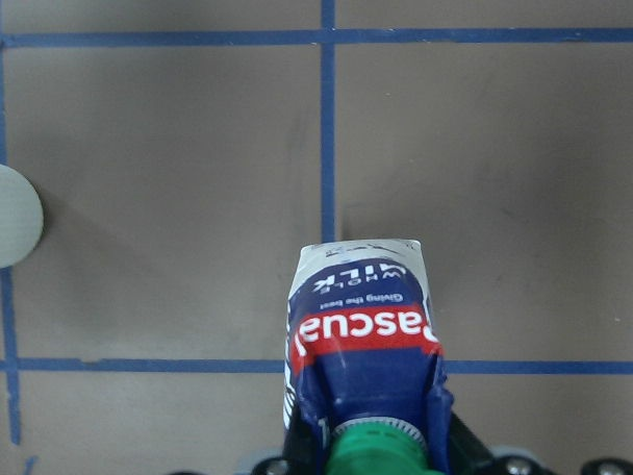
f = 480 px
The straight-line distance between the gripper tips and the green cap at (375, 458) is 1.4 inches.
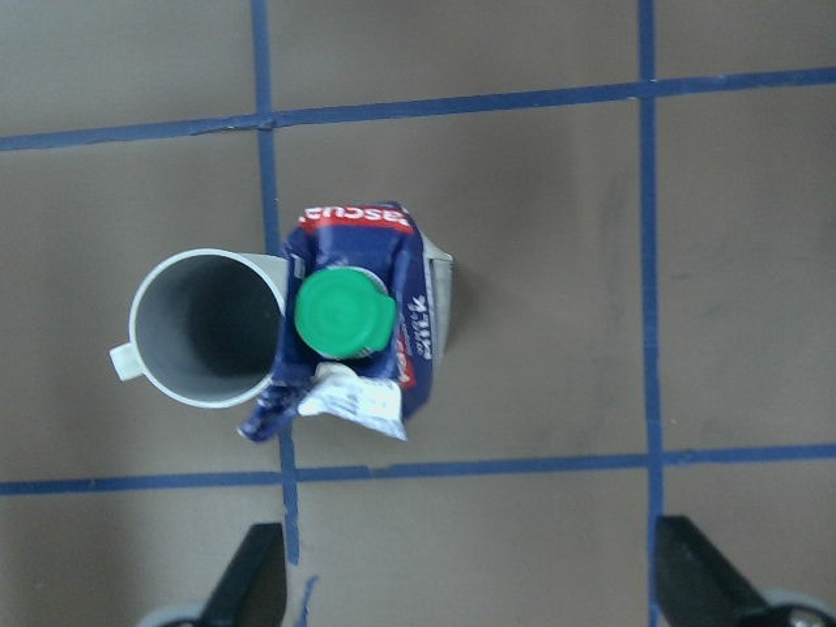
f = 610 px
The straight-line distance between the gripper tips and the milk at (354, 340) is 2.9 inches.
